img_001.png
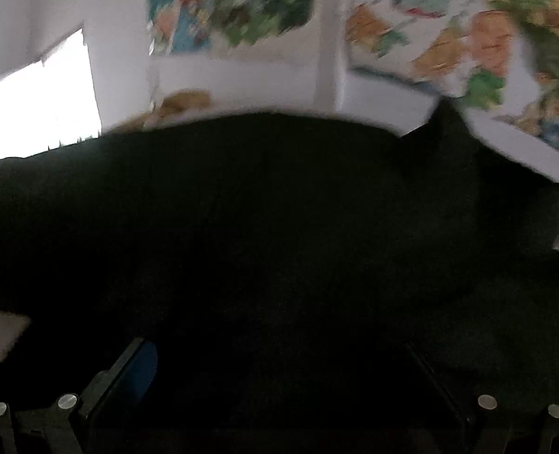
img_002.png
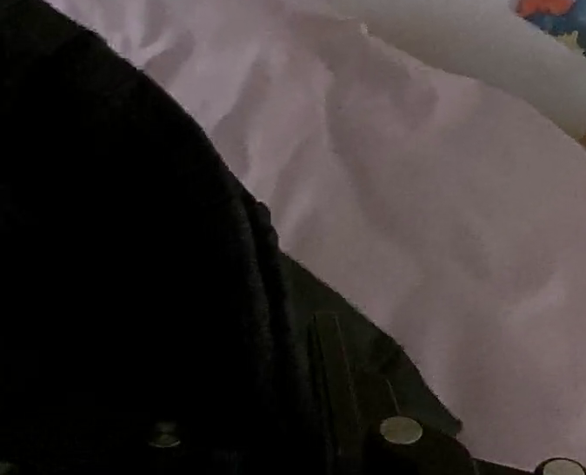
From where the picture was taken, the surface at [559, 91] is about 46 cm away.
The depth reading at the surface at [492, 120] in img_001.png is 34 cm.
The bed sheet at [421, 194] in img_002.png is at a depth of 31 cm.
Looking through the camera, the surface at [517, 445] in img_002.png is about 21 cm away.
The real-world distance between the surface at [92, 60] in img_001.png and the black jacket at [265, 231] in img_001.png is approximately 114 cm.
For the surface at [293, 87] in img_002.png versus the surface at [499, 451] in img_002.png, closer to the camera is the surface at [499, 451] in img_002.png.
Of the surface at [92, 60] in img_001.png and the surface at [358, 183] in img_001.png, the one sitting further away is the surface at [92, 60] in img_001.png.
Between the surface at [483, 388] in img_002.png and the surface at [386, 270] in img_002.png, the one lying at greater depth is the surface at [386, 270] in img_002.png.
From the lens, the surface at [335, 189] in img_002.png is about 30 cm away.
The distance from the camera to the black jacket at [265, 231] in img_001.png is 22 cm.
